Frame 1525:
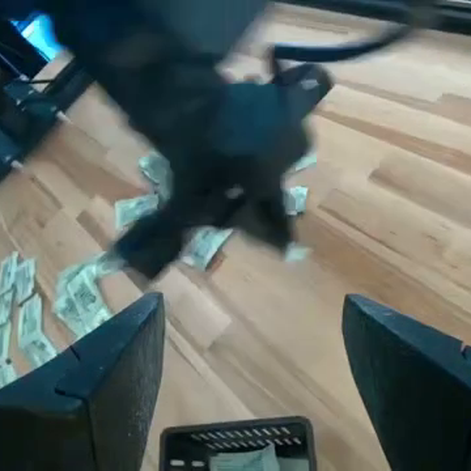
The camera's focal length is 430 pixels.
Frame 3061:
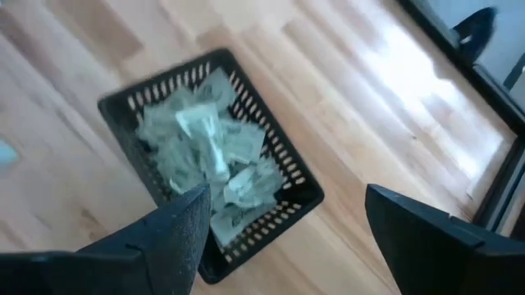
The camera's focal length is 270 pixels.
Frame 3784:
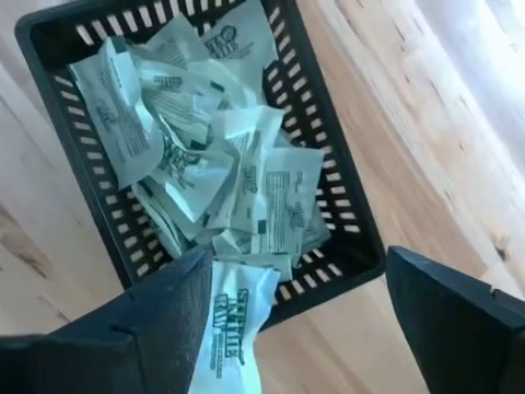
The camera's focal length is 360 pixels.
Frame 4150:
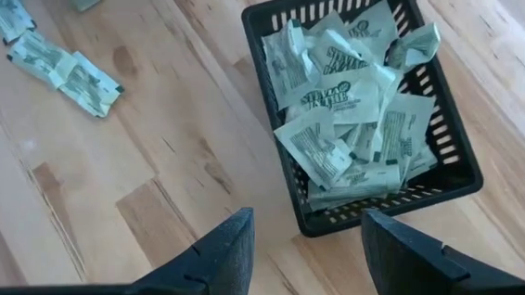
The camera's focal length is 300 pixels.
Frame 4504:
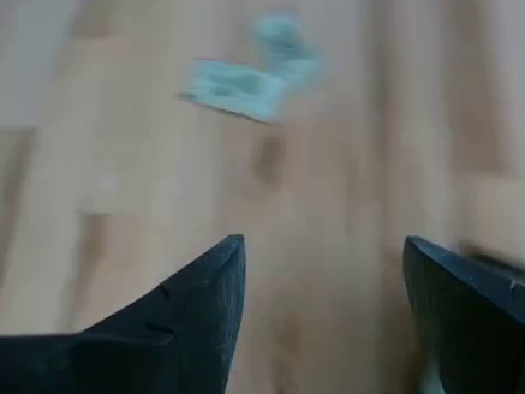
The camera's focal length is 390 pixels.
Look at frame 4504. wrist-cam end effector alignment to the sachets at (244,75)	left by 44 millimeters and up by 31 millimeters
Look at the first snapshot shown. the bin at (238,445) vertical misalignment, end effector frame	down by 197 millimeters
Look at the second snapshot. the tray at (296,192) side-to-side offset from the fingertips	right by 15 millimeters
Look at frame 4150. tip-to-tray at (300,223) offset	left by 1 millimeter, down by 37 millimeters and forward by 59 millimeters
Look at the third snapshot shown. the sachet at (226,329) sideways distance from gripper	left by 30 millimeters
